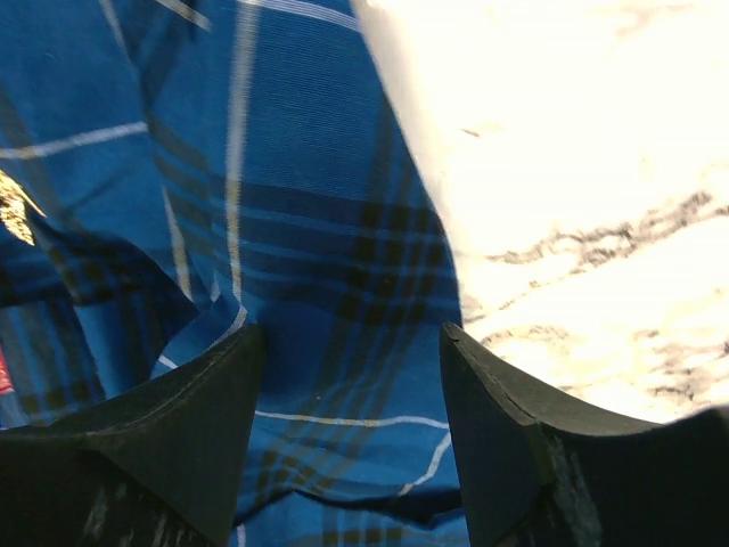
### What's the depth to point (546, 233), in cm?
17.2 cm

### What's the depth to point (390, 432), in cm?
18.8 cm

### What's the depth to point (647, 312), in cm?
18.7 cm

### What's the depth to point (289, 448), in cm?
19.0 cm

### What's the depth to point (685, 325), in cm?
19.0 cm

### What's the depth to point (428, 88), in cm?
14.9 cm

